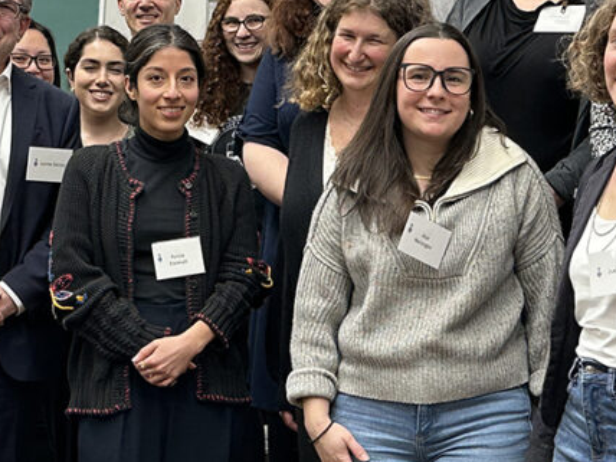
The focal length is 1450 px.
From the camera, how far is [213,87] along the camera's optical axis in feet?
12.9

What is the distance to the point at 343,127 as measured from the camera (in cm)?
287

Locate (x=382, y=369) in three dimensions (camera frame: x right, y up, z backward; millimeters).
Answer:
(127, -237, -2496)

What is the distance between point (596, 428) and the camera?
227 centimetres

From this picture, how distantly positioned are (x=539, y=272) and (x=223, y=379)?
813 millimetres

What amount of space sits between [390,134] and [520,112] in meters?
0.48

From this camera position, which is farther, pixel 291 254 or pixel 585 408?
pixel 291 254

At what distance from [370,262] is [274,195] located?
748 mm

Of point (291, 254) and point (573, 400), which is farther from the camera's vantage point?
point (291, 254)

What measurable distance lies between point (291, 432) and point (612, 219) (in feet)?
5.29

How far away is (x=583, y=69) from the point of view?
232 centimetres

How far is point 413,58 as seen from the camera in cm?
250

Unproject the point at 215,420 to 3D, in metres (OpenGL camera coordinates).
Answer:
(-0.19, -0.40, -3.05)

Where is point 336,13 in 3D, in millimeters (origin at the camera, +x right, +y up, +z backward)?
(54, 417, -2793)

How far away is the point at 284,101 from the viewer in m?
3.24

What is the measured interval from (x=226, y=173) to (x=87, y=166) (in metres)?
0.29

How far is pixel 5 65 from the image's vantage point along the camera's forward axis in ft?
11.2

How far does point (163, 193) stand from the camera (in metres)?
3.03

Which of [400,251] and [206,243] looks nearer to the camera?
[400,251]

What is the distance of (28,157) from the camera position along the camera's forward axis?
10.9 ft

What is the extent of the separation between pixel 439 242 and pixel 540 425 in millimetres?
365
